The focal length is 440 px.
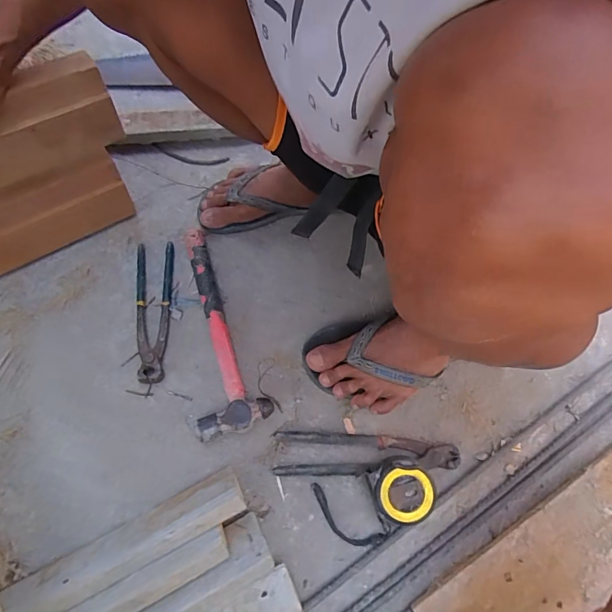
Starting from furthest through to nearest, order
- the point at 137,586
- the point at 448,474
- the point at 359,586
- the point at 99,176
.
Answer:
1. the point at 99,176
2. the point at 448,474
3. the point at 359,586
4. the point at 137,586

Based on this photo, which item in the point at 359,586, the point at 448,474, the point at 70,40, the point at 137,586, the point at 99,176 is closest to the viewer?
the point at 137,586

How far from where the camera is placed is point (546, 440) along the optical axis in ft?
1.807

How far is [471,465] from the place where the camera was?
53.8 centimetres

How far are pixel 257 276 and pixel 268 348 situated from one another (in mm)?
118

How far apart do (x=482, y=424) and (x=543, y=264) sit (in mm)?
461

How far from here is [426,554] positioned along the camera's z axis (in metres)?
0.487

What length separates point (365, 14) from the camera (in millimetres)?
221

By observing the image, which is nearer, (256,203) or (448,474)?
(448,474)

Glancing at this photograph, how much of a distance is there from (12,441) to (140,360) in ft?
0.572

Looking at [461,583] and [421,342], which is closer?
[461,583]

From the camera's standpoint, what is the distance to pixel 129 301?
0.632 meters

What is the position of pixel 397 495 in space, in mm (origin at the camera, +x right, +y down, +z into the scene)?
(100, 205, 478)

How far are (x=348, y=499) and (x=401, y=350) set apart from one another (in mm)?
188

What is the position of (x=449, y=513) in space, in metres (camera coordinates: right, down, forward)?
(0.168, 0.241, 0.513)

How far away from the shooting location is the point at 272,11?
276mm

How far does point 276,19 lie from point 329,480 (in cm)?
46.4

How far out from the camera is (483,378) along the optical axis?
59.2 centimetres

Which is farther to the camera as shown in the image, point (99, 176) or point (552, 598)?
point (99, 176)

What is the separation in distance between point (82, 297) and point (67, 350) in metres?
0.082

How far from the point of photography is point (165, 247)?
26.79 inches

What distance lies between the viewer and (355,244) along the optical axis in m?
0.528

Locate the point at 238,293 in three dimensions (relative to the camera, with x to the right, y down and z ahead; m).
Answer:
(-0.099, -0.019, 0.646)
